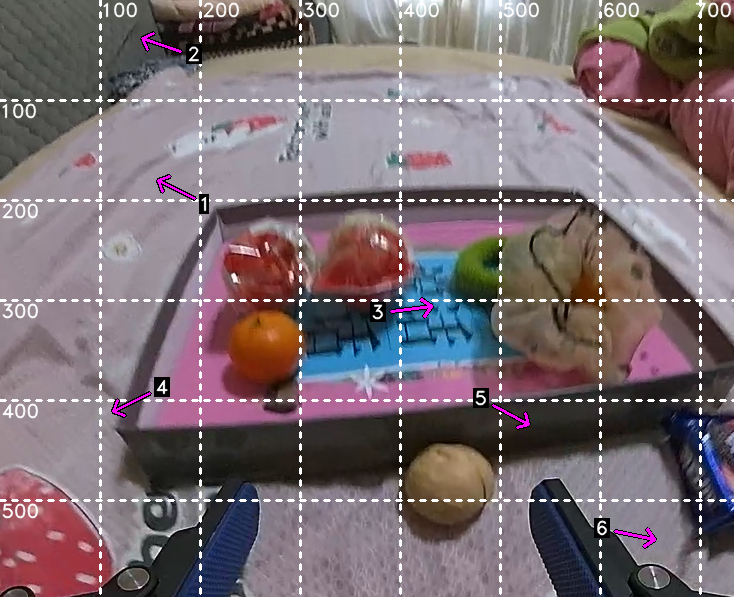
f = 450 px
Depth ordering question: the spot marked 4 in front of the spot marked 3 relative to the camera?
Yes

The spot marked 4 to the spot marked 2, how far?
About 1669 millimeters apart.

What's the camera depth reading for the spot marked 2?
Roughly 1325 millimeters.

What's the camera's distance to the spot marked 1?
The depth is 449 millimeters.

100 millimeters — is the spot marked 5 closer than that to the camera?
No

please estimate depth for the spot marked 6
143 millimeters.

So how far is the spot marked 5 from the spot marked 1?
Looks like 442 millimeters.

